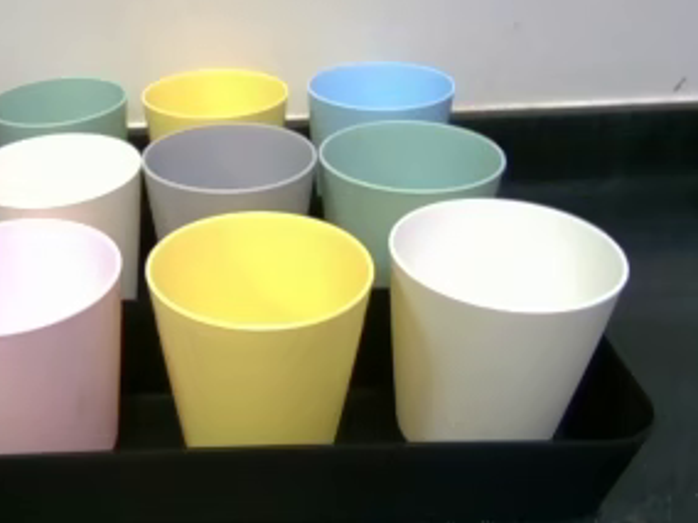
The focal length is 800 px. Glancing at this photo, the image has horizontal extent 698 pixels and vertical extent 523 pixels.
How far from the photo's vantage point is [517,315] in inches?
9.99

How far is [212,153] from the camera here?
0.373 metres

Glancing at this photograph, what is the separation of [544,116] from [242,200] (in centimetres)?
24.1

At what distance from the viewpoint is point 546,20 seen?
1.605 feet

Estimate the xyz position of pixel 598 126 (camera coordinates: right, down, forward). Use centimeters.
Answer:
(14.2, -7.8, 51.2)

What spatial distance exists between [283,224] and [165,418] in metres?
0.099

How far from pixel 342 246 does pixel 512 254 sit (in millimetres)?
62

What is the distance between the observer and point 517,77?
0.502 m

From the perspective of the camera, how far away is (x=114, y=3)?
441 mm

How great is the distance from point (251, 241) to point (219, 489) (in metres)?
0.092

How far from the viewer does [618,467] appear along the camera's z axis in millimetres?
282

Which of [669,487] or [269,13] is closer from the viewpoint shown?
[669,487]

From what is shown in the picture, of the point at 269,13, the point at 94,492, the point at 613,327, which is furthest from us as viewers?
the point at 269,13

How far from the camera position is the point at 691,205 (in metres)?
0.513

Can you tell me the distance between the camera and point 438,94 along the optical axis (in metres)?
0.432

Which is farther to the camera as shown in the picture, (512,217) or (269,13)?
(269,13)

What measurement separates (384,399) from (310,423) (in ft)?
0.247

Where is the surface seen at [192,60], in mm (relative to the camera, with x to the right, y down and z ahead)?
(-91, -117, 462)

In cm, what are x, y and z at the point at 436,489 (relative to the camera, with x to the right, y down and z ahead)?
(2.9, 7.8, 27.8)

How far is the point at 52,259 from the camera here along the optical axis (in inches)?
11.26

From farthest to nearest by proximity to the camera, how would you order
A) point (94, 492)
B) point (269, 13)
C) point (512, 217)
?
point (269, 13)
point (512, 217)
point (94, 492)

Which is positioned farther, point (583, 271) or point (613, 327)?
point (613, 327)

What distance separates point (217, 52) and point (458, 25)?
0.450ft
